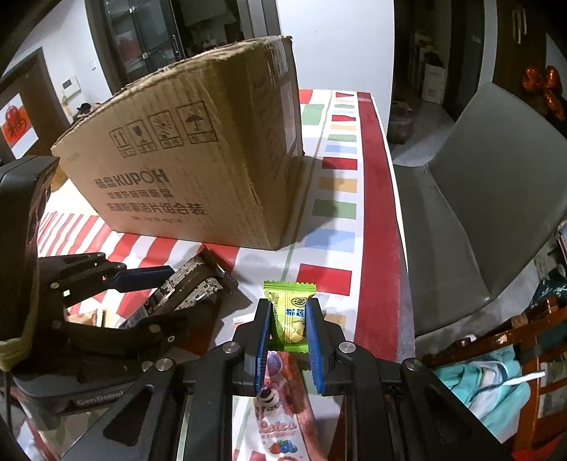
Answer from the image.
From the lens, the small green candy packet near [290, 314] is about 111 mm away.
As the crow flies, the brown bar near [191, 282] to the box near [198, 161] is 87 mm.
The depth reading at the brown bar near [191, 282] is 152 mm.
